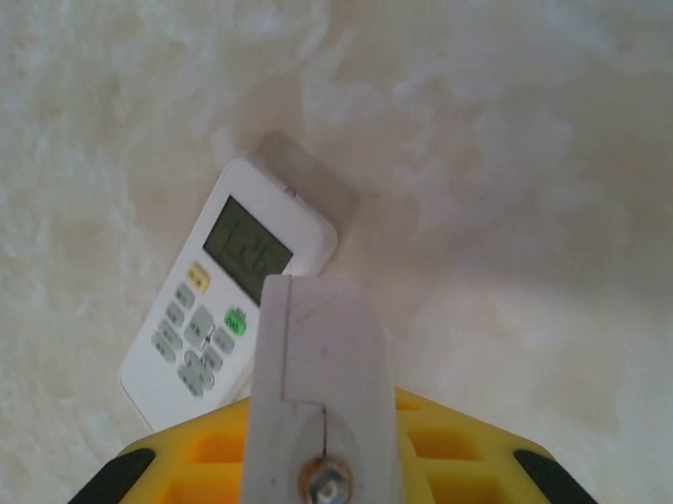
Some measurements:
Q: Tell which is farther away: the white remote control at (226, 295) or the point at (556, 314).
A: the white remote control at (226, 295)
Q: Tell which is farther away: the point at (209, 349) or the point at (101, 191).
A: the point at (101, 191)
Q: Tell which is farther away: the point at (445, 315) or the point at (185, 141).
A: the point at (185, 141)
Q: I'd like the distance from the camera to the point at (85, 96).
A: about 23.4 cm
Q: What's the distance from my viewpoint to the point at (108, 111)?
A: about 22.4 cm
